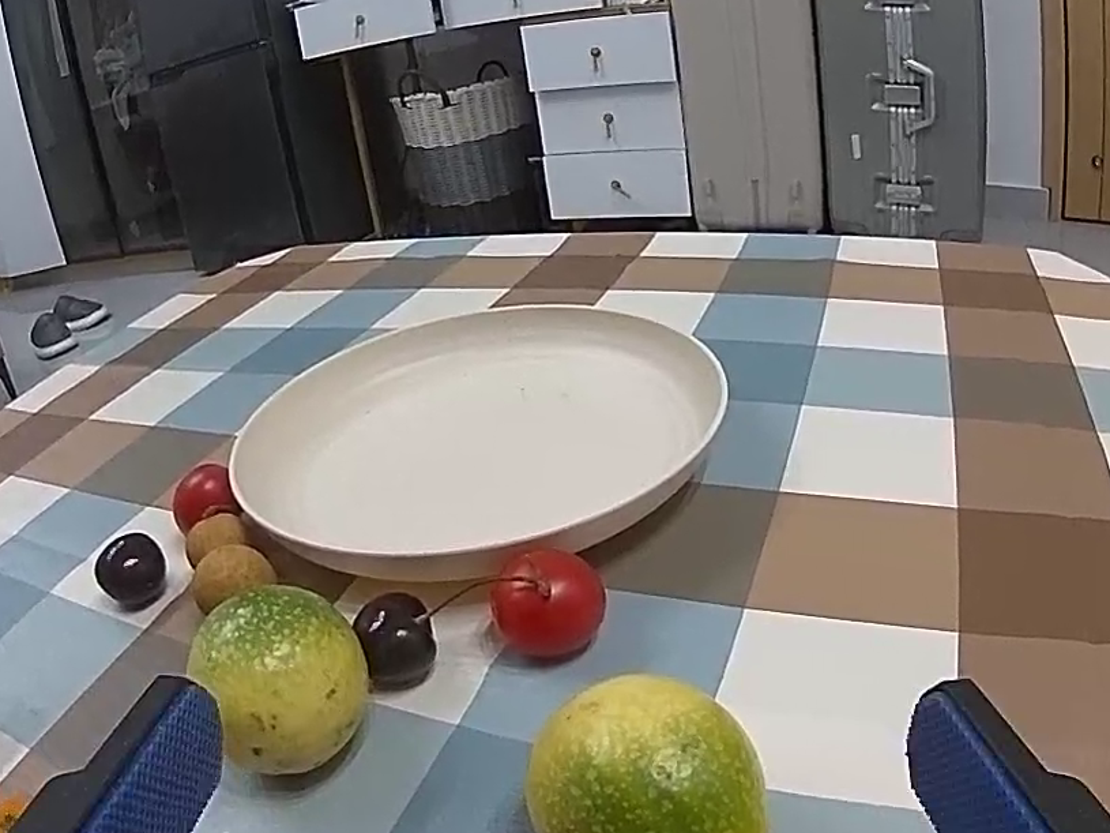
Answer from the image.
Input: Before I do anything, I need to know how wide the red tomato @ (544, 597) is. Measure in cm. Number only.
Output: 3.7
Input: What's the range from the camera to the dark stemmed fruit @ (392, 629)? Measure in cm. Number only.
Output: 26.0
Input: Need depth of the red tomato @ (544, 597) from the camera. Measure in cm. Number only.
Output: 25.5
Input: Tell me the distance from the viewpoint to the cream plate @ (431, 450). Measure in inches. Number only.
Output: 15.5
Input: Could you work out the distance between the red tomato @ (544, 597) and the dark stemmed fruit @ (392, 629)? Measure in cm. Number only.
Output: 5.0
